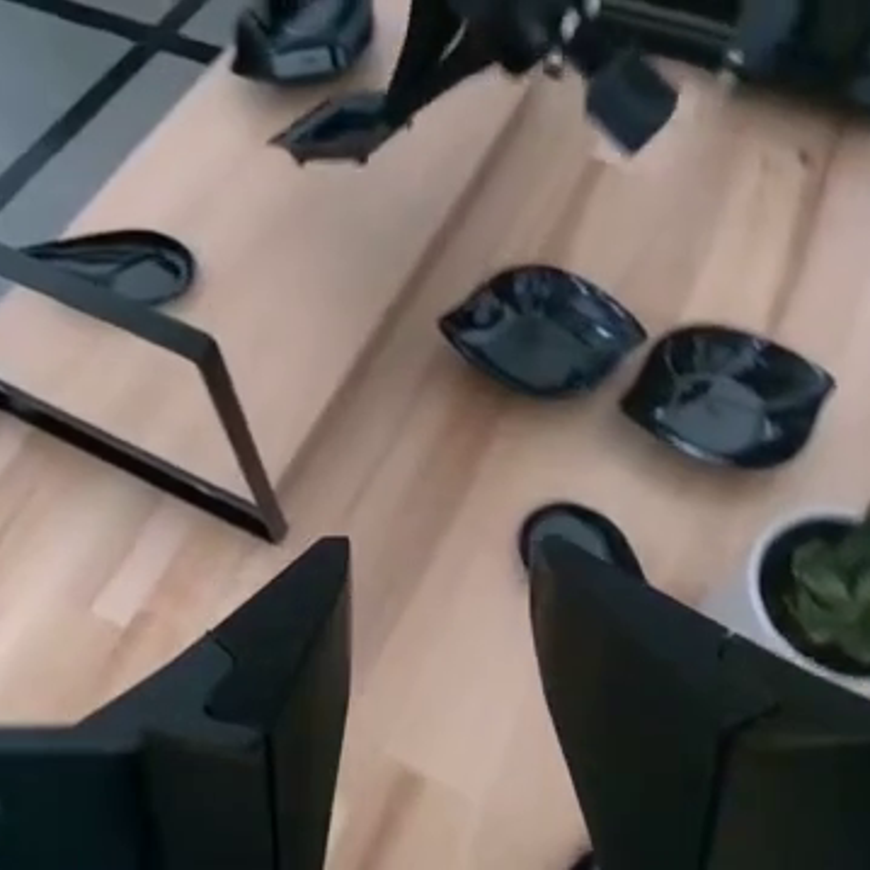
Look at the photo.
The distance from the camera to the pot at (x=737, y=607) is thirty-two centimetres.
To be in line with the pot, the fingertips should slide fourteen centimetres to the right.
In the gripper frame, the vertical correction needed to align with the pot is twelve centimetres down.
